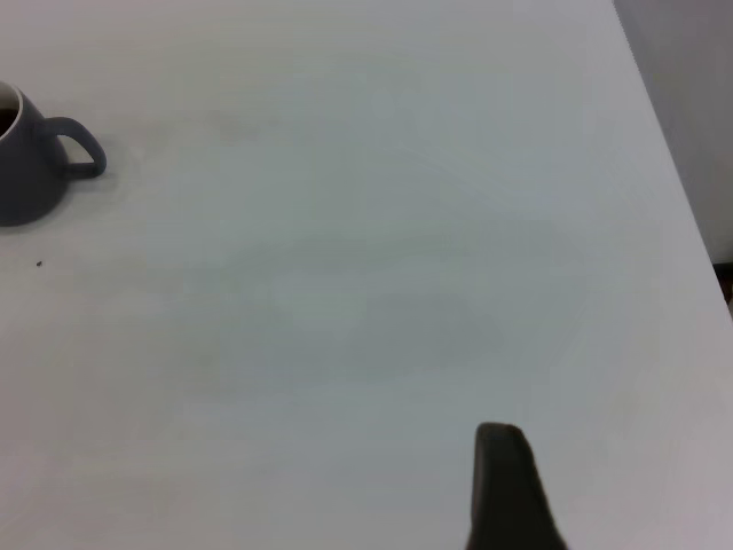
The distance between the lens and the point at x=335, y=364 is 50.5 cm.
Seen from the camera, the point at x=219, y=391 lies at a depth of 49.4 cm.
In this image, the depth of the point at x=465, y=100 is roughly 63.4 cm.
